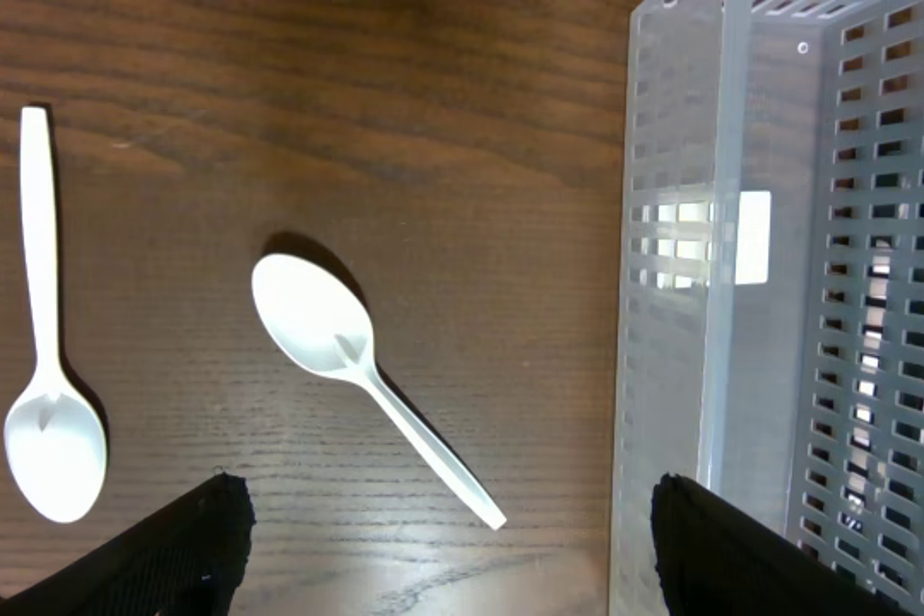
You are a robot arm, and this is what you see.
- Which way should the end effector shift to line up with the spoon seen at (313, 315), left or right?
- left
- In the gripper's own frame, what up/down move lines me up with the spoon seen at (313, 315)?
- down 3.4 centimeters
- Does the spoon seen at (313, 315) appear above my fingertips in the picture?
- yes
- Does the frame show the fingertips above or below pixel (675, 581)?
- above
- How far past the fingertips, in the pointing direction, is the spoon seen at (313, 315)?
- about 14.0 centimeters
